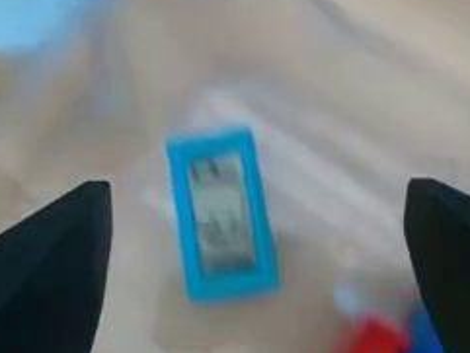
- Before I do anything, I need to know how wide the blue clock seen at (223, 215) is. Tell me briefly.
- The blue clock seen at (223, 215) has a width of 3.4 centimetres.
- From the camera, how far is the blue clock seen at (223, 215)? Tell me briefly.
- In camera coordinates, the blue clock seen at (223, 215) has a depth of 24.8 centimetres.
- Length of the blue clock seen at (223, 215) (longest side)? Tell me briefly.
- Lengthwise, the blue clock seen at (223, 215) comes in at around 6.4 centimetres.
